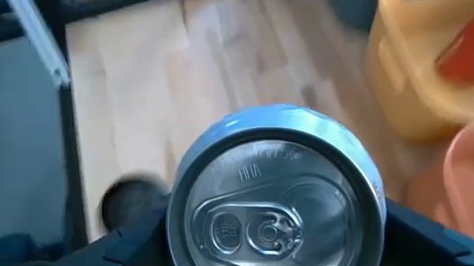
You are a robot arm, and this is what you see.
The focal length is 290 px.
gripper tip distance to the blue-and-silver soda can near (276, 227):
1.2 inches
